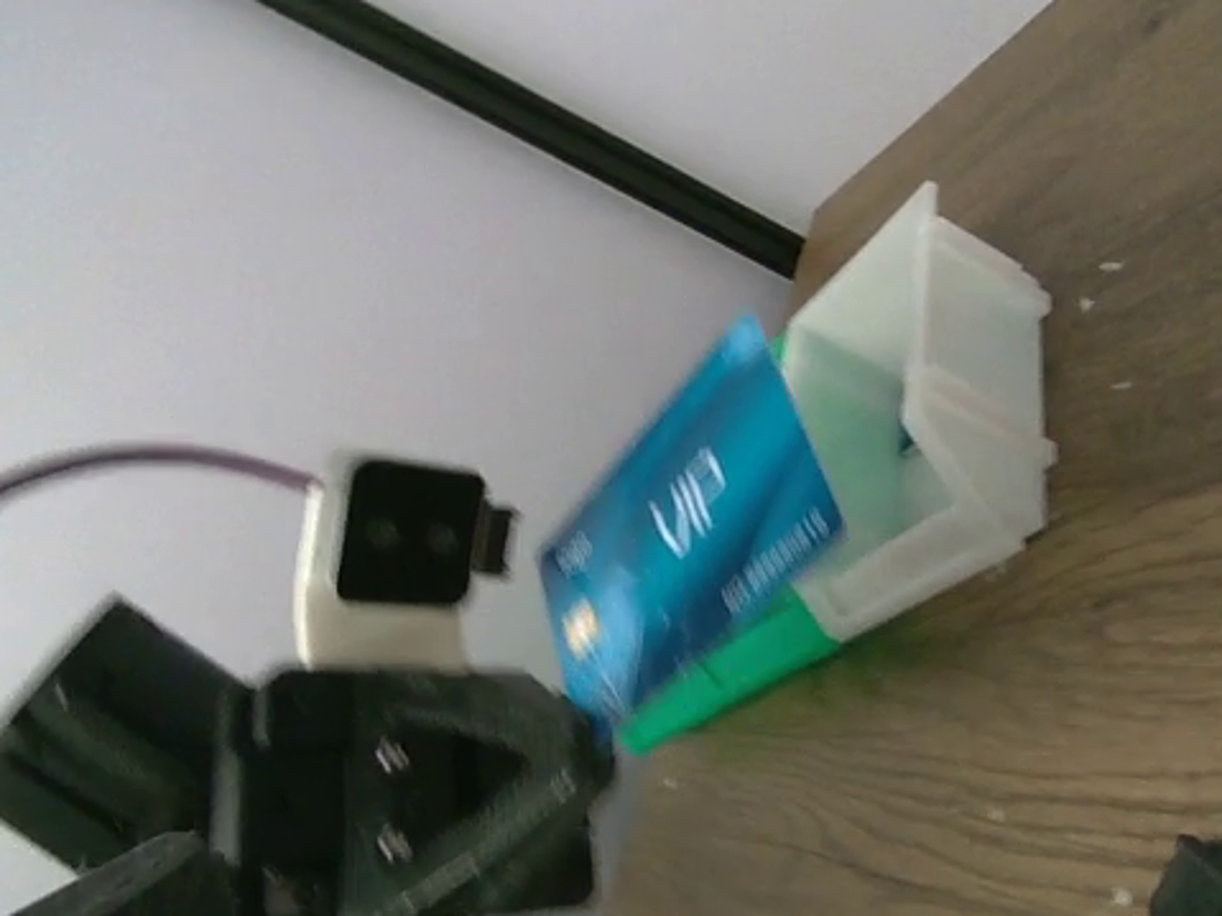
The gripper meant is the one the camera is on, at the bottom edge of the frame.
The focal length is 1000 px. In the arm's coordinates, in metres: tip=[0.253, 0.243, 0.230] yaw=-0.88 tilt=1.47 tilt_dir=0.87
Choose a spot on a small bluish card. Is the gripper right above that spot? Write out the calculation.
Small bluish card: pixel (715, 509)
Where the gripper would land: right of the picture
Gap right in the picture ≈ -0.019 m
Gap up in the picture ≈ 0.100 m
Picture right, in the arm's axes = (cos(yaw), sin(yaw)) = (cos(-0.88), sin(-0.88)) = (0.637, -0.771)
Picture up, in the arm's axes = (-sin(yaw), cos(yaw)) = (0.771, 0.637)
Move = gap right · picture right + gap up · picture up = -0.019 · (0.637, -0.771) + 0.100 · (0.771, 0.637) = (0.065, 0.078) m
Goal = tip + move = (0.253, 0.243) + (0.065, 0.078) = (0.318, 0.321) m
Length of the move = √(0.065² + 0.078²) = 0.102 m
Lined up (within 0.02 m)? 0.102 ≥ 0.02, so no
